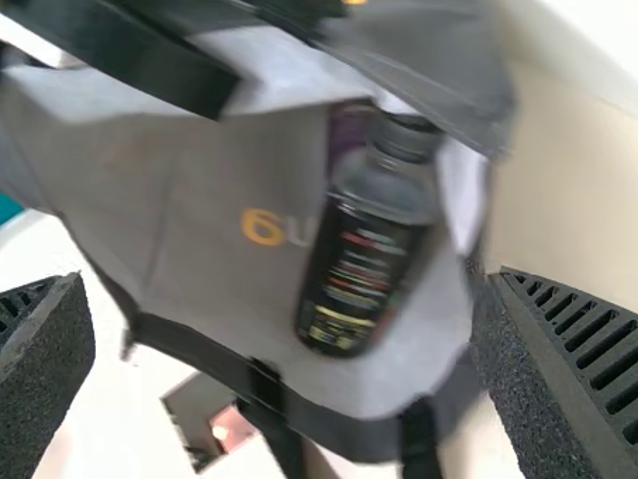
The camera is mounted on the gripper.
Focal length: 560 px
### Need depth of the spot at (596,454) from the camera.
2.6 in.

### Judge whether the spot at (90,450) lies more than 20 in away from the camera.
No.

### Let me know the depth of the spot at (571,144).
17.7 in.

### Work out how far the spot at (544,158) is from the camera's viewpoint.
17.7 in.

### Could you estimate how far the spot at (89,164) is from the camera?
10.6 in.

